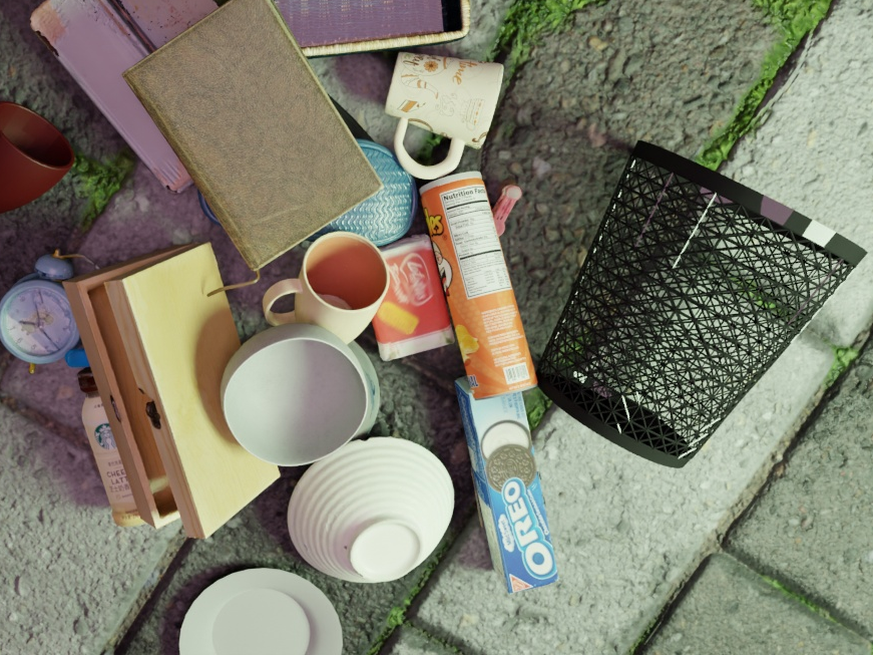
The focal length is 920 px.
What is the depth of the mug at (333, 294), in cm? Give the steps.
Edges: (359, 235), (272, 325)
Real size ≈ 11.9 cm
Apparent size = √((359 − 272)² + (325 − 235)²) = 125 px
Depth = focal length × real size / apparent size = 920 × 11.9 / 125 = 87.6 cm
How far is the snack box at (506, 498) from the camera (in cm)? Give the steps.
Edges: (465, 377), (508, 592)
Real size ≈ 22.6 cm
Apparent size = √((508 − 465)² + (592 − 377)²) = 219 px
Depth = focal length × real size / apparent size = 920 × 22.6 / 219 = 94.9 cm
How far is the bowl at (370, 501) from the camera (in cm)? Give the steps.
Edges: (287, 509), (453, 509)
Real size ≈ 16.7 cm
Apparent size = 453 − 287 = 166 px
Depth = focal length × real size / apparent size = 920 × 16.7 / 166 = 92.6 cm
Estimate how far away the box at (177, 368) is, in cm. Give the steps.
Edges: (132, 259), (214, 532)
Real size ≈ 26.8 cm
Apparent size = √((214 − 132)² + (532 − 259)²) = 285 px
Depth = focal length × real size / apparent size = 920 × 26.8 / 285 = 86.5 cm
